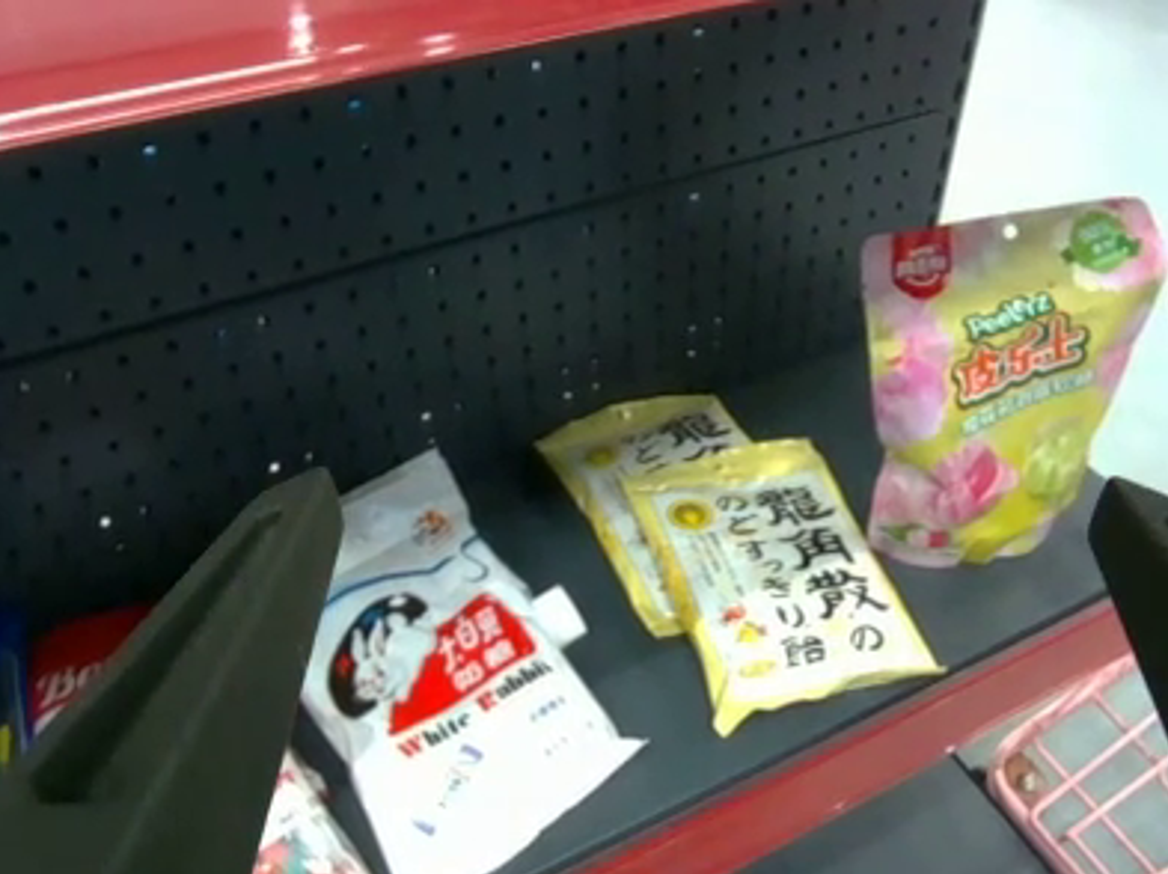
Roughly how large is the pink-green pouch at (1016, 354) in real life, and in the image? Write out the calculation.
True size: about 19.8 cm
Edges: (1013, 215), (1022, 554)
Size in pixels = sqrt((1022 - 1013)^2 + (554 - 215)^2) = 339 px
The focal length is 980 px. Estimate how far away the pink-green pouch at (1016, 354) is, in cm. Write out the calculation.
Depth = focal length * true size / size in pixels = 980 * 19.8 / 339 = 57.2 cm
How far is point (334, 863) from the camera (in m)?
0.441
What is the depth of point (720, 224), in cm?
62.3
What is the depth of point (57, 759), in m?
0.081
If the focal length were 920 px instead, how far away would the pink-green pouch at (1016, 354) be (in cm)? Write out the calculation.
Depth = focal length * true size / size in pixels = 920 * 19.8 / 339 = 53.7 cm
